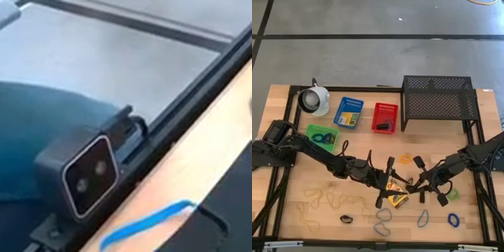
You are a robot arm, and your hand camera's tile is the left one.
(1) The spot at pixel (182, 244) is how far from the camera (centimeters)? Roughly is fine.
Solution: 7 cm
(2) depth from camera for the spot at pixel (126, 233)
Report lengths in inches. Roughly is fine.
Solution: 14 in
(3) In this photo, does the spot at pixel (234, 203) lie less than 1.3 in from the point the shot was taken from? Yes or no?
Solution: No
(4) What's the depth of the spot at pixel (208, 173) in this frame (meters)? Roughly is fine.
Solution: 0.39 m
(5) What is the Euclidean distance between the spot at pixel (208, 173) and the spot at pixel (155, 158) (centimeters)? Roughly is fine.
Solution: 5 cm
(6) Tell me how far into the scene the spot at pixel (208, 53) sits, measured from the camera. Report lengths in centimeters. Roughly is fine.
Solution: 195 cm
